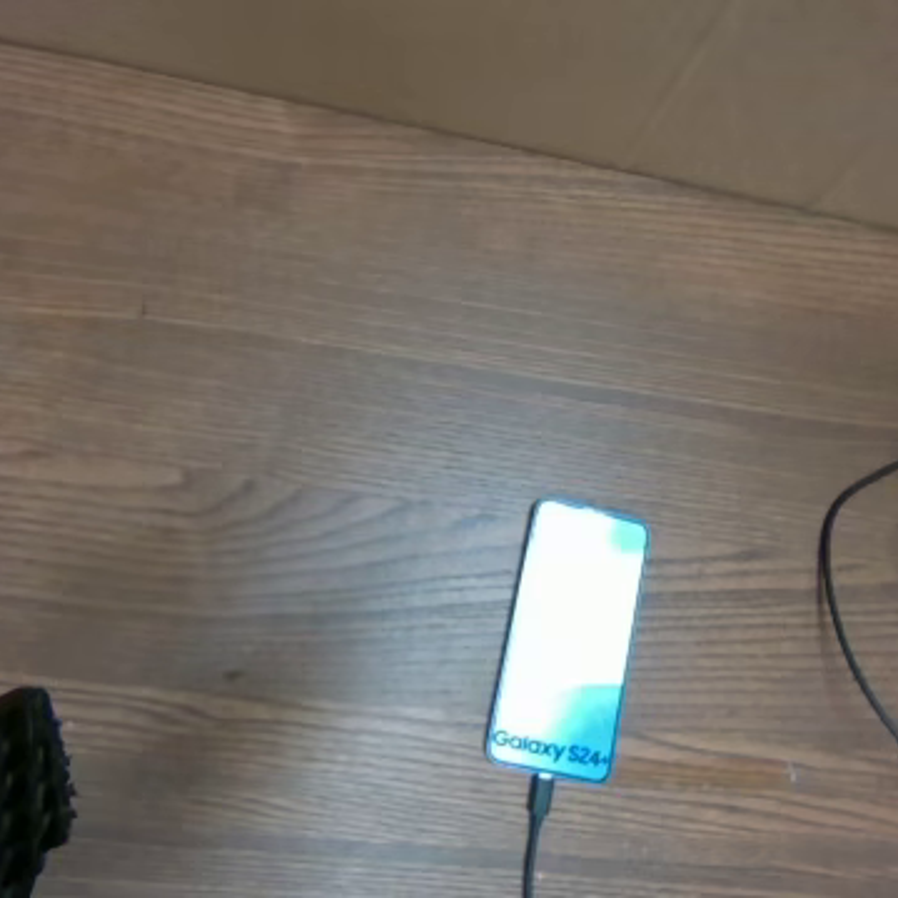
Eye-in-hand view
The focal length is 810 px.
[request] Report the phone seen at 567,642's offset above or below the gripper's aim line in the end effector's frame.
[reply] 244 mm down.
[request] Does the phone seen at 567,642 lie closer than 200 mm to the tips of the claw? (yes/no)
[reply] No.
